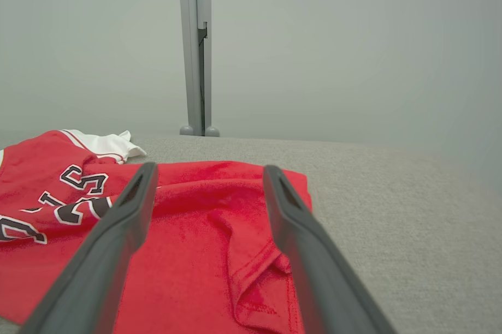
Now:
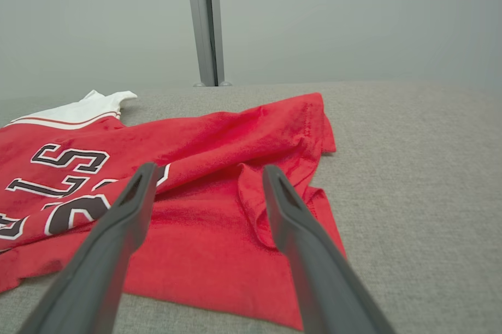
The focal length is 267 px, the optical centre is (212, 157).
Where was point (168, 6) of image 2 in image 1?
[162, 54]
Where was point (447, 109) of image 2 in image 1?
[414, 179]
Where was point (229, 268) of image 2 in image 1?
out of view
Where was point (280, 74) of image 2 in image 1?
[264, 124]
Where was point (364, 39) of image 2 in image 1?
[342, 98]
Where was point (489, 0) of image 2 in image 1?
[456, 72]
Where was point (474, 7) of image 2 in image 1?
[442, 78]
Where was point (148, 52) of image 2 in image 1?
[140, 93]
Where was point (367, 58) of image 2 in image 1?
[346, 115]
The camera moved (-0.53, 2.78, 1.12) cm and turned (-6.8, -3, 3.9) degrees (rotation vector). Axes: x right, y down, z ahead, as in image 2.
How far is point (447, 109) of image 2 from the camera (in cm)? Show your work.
In image 1: (414, 179)
Lens distortion: too large to triangulate
Depth ≈ 29.5 cm
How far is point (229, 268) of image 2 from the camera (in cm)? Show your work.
In image 1: out of view, so can't triangulate
Depth ≈ 16.3 cm
